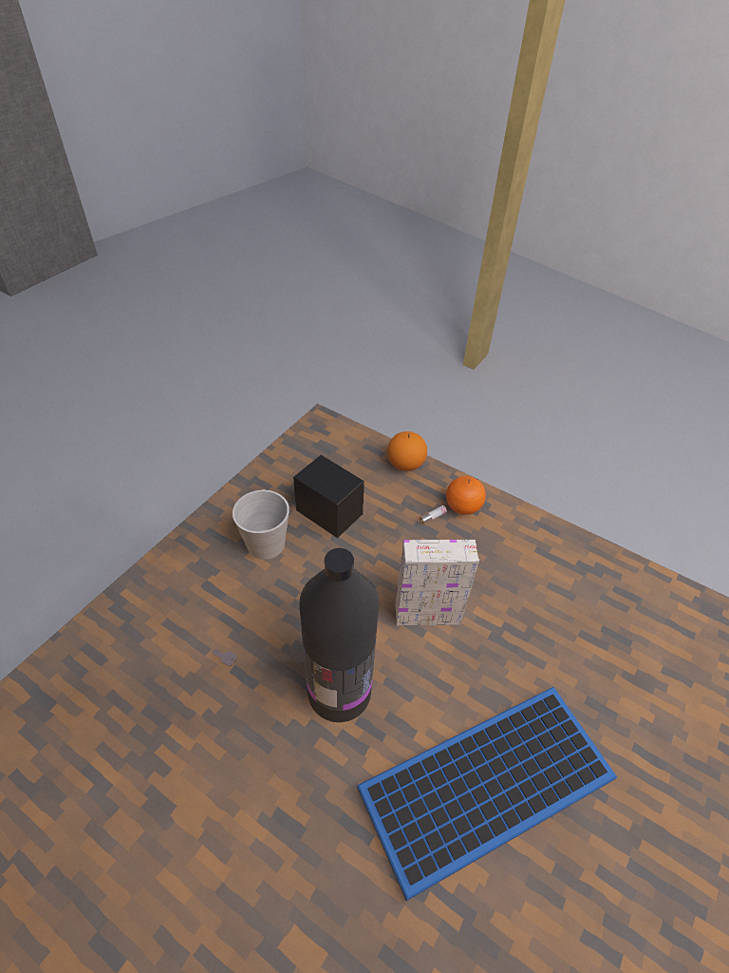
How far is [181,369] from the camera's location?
2334 mm

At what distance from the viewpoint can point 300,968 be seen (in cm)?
63.1

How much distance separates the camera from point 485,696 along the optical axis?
2.741 ft

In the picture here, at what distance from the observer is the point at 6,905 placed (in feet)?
2.165

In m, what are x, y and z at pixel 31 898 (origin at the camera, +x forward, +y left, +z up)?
(0.665, 0.368, -0.455)

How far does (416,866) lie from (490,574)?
43.4 centimetres

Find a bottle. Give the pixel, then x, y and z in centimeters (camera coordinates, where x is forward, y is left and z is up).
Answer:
(339, 638), at (63.3, 2.6, -15.9)

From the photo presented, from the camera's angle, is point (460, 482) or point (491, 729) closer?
point (491, 729)

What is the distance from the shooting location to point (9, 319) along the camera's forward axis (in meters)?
2.525

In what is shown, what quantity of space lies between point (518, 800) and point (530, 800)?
14 millimetres

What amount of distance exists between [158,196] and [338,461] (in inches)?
105.17

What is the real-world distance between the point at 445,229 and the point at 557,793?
9.963ft

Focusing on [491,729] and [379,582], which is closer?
[491,729]

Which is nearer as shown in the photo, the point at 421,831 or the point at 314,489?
the point at 421,831

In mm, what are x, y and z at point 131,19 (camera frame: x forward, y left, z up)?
(2613, 1012, 2027)

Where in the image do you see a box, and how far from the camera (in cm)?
(435, 581), 81.8 cm

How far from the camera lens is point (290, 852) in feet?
2.301

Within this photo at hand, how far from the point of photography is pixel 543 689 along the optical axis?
2.770 feet

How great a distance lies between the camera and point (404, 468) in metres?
1.095
